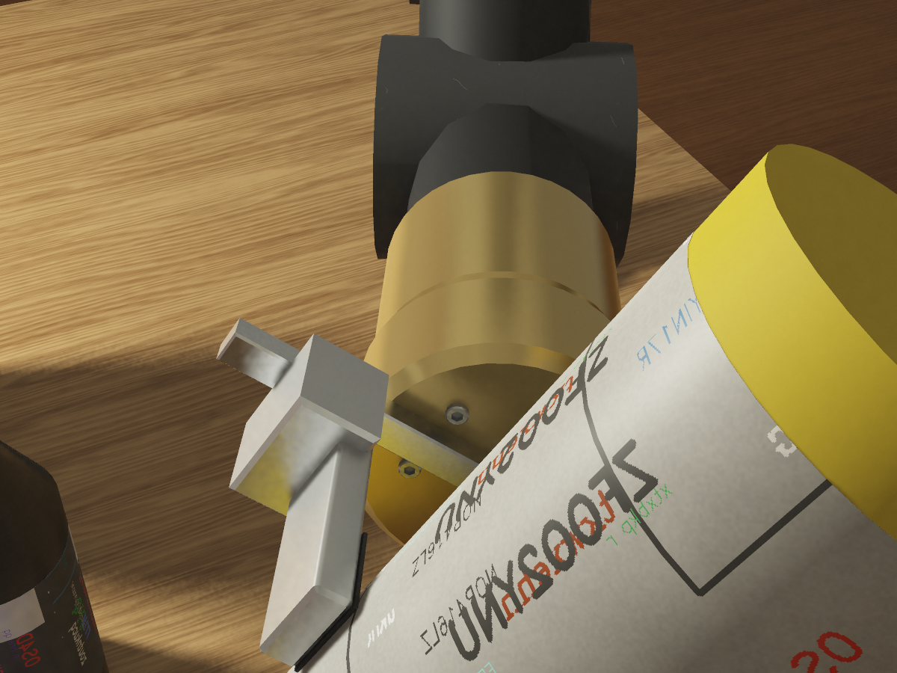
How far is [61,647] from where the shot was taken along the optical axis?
460 millimetres

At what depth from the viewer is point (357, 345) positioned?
0.666 metres

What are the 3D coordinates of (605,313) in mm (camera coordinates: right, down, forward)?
(36, -5, 291)

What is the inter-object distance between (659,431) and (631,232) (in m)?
0.598

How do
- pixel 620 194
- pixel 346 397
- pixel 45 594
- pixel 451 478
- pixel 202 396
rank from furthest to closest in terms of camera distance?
pixel 202 396 > pixel 45 594 > pixel 620 194 > pixel 451 478 > pixel 346 397

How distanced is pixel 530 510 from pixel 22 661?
0.334 m

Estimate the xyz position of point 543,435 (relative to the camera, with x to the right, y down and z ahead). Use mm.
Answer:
(13, 14, 177)

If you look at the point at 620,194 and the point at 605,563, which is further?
the point at 620,194

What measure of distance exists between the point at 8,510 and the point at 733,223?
0.324 m

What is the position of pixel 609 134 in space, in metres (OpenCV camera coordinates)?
(0.047, -0.059, 0.367)

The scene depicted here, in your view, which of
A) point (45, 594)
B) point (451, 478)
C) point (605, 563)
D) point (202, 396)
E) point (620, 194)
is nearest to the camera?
point (605, 563)

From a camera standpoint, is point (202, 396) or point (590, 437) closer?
point (590, 437)

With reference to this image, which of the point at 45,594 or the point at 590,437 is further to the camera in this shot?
the point at 45,594

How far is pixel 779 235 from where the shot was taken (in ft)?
0.491

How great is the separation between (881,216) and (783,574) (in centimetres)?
5.8

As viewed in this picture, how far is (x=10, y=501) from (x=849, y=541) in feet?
1.100

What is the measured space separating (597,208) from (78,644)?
25.6cm

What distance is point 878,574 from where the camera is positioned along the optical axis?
0.145 m

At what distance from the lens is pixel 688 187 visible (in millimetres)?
780

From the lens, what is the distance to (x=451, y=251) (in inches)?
11.68

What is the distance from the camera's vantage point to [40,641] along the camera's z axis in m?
0.449

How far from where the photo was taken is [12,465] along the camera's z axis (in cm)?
42.3

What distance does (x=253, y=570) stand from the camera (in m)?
0.555
